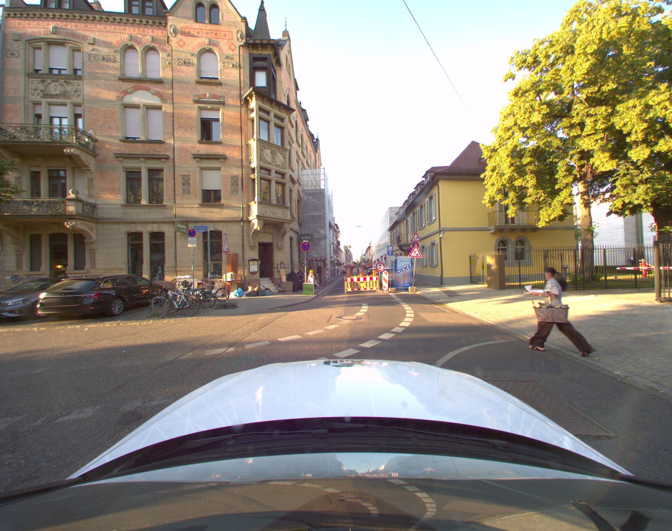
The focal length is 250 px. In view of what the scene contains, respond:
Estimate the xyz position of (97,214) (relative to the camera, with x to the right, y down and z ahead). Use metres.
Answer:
(-13.97, -2.80, 14.43)

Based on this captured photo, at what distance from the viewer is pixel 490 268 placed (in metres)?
14.7

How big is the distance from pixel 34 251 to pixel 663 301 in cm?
2838

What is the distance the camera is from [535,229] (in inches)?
736

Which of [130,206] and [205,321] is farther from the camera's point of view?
[130,206]

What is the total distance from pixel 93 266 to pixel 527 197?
2485 centimetres

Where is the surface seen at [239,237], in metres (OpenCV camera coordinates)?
(-6.13, -1.57, 15.24)

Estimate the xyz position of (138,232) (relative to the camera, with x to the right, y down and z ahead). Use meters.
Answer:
(-11.88, -1.84, 14.77)

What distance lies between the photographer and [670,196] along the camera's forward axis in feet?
43.2

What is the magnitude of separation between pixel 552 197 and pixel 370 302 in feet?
40.6

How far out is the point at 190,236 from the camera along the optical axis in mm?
12480

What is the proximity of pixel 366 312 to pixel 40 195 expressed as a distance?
71.1 feet

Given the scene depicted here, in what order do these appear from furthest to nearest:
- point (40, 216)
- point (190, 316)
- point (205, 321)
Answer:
point (40, 216)
point (190, 316)
point (205, 321)

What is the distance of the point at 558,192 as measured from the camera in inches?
544

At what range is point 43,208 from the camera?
1313 cm

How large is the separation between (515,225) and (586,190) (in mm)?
4195

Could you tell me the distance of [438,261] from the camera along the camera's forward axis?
1940 centimetres

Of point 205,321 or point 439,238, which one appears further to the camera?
point 439,238

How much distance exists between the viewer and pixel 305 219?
25.6 m

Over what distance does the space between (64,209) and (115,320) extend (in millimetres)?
9898

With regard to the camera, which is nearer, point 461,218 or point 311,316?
point 311,316

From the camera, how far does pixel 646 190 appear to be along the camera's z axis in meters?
13.3

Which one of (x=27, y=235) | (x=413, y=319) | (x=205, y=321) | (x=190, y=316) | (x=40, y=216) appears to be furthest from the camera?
(x=27, y=235)
